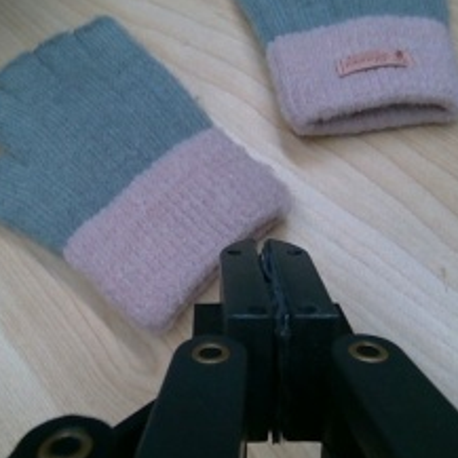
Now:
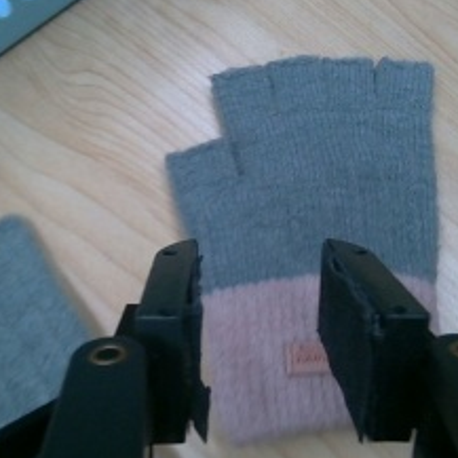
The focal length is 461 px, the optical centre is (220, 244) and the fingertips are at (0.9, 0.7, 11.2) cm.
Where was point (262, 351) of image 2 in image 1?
[319, 65]
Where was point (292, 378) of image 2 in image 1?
[343, 78]
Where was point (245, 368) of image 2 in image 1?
[307, 72]
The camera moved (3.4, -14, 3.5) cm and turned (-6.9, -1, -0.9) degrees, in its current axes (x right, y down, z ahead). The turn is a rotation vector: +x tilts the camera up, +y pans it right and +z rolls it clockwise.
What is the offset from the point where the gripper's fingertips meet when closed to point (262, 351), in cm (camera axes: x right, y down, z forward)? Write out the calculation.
Same point in image 1: (319, 65)
Lens distortion: small
With the camera's turn undone = (319, 65) rotated by (6.9, 1, 0.9) degrees = (337, -1)
Shift in y = -1 − 351 = -352 px
Pixels from centre = -1 − 244 = -245 px
Depth = (focal length × move down − pixels from centre × move ahead) ÷ shift = (461 × (-14) − (-245) × 3.5) ÷ (-352) = (-6454 − (-857.5)) ÷ (-352) = -5596.5 ÷ (-352) = 15.9 cm
Right of the camera = (x − centre x) × depth ÷ focal length = (262 − 220) × 15.9 ÷ 461 = 1.4 cm
Down from the camera = (y − centre y) × depth ÷ focal length = (351 − 244) × 15.9 ÷ 461 = 3.7 cm
Offset = (right, down, depth) − fingertips = (1.4, 3.7, 15.9) − (0.9, 0.7, 11.2) = (0.5, 3.0, 4.7) cm
Between the fingers? no
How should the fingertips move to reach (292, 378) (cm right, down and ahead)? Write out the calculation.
Same point in image 1: (343, 78)
Lens distortion: small
With the camera's turn undone = (343, 78) rotated by (6.9, 1, 0.9) degrees = (362, 13)
Shift in y = 13 − 378 = -365 px
Pixels from centre = 13 − 244 = -231 px
Depth = (focal length × move down − pixels from centre × move ahead) ÷ shift = (461 × (-14) − (-231) × 3.5) ÷ (-365) = (-6454 − (-808.5)) ÷ (-365) = -5645.5 ÷ (-365) = 15.5 cm
Right of the camera = (x − centre x) × depth ÷ focal length = (292 − 220) × 15.5 ÷ 461 = 2.4 cm
Down from the camera = (y − centre y) × depth ÷ focal length = (378 − 244) × 15.5 ÷ 461 = 4.5 cm
Offset = (right, down, depth) − fingertips = (2.4, 4.5, 15.5) − (0.9, 0.7, 11.2) = (1.5, 3.8, 4.3) cm
Between the fingers? no
